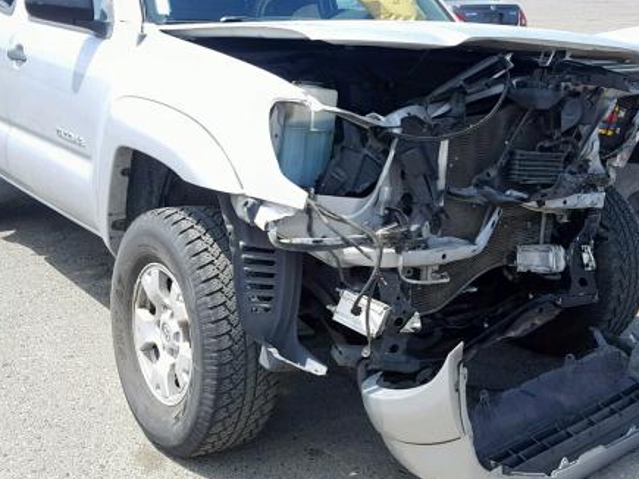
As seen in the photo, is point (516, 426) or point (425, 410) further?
point (516, 426)

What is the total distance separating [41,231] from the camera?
260 inches

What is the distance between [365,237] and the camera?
10.2 ft

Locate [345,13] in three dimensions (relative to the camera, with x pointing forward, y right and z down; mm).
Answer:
(4779, 130, -1107)

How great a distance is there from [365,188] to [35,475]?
1585 mm

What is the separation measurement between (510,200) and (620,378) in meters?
1.04

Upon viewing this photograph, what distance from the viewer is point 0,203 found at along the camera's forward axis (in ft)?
24.0

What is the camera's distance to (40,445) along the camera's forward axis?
12.4ft

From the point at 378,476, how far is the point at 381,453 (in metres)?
0.19

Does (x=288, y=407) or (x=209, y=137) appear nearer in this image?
(x=209, y=137)

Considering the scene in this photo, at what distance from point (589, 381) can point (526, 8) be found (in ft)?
95.4

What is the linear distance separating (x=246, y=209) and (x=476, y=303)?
1.29 m

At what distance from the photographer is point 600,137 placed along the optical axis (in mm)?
3924

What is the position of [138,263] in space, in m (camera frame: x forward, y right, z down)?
(3.78, -0.70, 0.09)

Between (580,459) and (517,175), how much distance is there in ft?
3.29

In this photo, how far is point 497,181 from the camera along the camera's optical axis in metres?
3.47

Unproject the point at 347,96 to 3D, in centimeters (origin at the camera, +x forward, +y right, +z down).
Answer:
(374, 11, -55)

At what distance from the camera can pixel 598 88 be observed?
3.55 meters

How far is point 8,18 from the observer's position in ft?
16.8

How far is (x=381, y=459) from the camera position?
12.3ft
